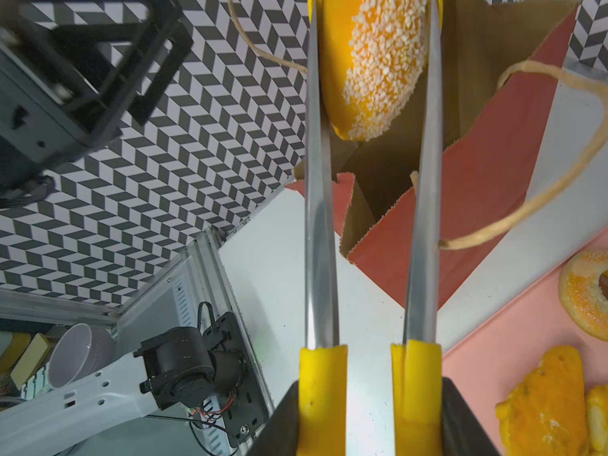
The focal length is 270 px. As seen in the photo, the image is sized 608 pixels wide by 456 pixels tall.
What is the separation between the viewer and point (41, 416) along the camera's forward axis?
0.324 metres

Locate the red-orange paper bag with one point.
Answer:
(492,170)

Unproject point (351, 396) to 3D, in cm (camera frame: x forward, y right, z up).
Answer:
(36.6, 6.9, -21.9)

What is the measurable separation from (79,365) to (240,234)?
15.47 inches

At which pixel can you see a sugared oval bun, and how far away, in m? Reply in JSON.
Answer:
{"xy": [379, 57], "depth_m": 0.107}

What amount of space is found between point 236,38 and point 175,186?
0.866 feet

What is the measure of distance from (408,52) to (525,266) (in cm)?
34.7

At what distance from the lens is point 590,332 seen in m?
0.255

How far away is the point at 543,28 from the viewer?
0.153 meters

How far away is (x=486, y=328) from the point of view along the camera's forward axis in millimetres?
313

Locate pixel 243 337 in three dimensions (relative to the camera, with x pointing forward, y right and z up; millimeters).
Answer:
(493, -99, -180)

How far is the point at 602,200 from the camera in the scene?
0.300m

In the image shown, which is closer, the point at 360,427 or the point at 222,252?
the point at 360,427

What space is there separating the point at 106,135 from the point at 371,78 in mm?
130

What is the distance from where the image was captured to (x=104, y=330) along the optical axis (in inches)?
24.65

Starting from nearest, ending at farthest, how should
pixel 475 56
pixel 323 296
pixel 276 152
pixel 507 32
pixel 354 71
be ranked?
pixel 323 296 → pixel 354 71 → pixel 507 32 → pixel 475 56 → pixel 276 152

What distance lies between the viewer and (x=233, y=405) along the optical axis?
0.439 metres

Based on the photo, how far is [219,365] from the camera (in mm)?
421

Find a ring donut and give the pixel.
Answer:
(579, 305)

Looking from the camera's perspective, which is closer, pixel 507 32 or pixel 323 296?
pixel 323 296
